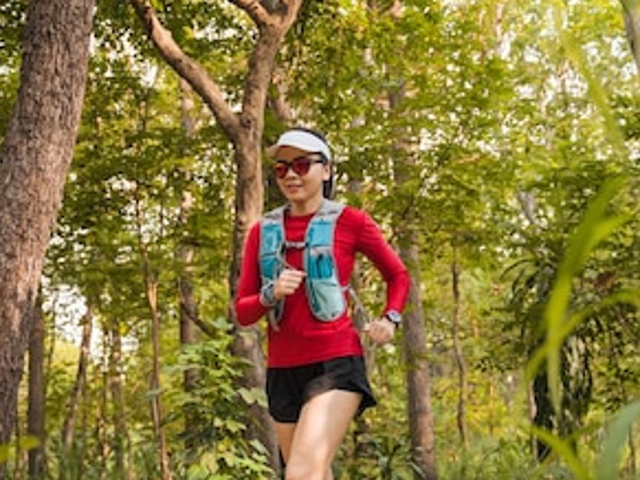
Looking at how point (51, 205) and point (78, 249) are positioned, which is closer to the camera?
point (51, 205)

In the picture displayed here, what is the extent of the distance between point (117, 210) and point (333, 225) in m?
6.57

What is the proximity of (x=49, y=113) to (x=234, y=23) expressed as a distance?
527cm

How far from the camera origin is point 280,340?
160 inches

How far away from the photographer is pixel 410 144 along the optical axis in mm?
11138

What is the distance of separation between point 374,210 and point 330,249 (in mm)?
7196

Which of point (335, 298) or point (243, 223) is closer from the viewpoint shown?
point (335, 298)

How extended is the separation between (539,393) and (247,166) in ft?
9.05

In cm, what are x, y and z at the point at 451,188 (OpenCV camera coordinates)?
(140, -54, 1110)

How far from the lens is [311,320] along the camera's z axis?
13.3 ft

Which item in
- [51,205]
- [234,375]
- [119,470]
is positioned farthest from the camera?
[119,470]

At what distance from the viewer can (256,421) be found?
7366mm

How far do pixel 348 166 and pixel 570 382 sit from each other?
4.93m

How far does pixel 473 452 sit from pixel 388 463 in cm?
519

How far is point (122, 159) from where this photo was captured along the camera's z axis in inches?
393

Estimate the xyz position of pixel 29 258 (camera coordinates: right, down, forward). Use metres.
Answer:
(-1.33, 0.09, 4.70)

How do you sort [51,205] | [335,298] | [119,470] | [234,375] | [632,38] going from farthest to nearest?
[119,470] → [234,375] → [51,205] → [335,298] → [632,38]

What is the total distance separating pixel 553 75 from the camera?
2426cm

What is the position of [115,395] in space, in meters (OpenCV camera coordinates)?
(-3.00, 2.27, 14.94)

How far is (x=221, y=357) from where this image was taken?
22.1 ft

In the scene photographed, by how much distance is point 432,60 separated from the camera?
433 inches

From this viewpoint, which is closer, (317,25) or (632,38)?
(632,38)

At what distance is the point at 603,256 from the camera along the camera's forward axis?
7639 millimetres
